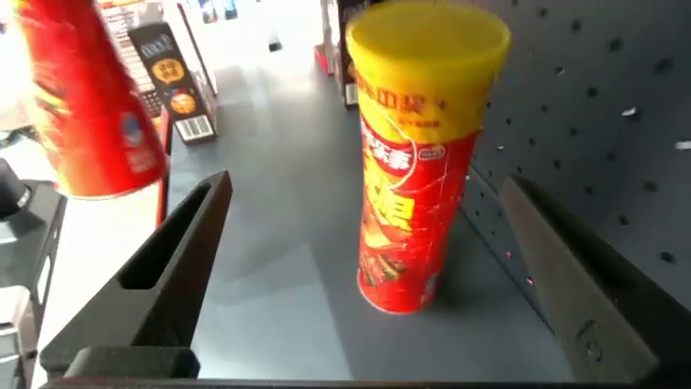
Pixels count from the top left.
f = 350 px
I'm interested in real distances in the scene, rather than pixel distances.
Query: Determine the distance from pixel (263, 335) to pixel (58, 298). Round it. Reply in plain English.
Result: The real-world distance between pixel (263, 335) and pixel (58, 298) is approximately 36 centimeters.
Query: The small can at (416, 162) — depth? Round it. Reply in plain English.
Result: In camera coordinates, the small can at (416, 162) has a depth of 17 centimeters.
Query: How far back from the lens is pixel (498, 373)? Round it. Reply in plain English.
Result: Pixel (498, 373) is at a depth of 24 centimeters.
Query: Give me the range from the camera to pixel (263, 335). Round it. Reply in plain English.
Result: In this image, the depth of pixel (263, 335) is roughly 26 centimeters.
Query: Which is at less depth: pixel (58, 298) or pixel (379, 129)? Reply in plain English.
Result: Of pixel (58, 298) and pixel (379, 129), the shallower in depth is pixel (379, 129).
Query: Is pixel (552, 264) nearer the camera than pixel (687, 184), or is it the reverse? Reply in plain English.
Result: Of pixel (552, 264) and pixel (687, 184), the lower depth value goes to pixel (552, 264).
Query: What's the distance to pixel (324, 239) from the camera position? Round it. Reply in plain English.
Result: From where the picture was taken, pixel (324, 239) is about 32 centimeters away.
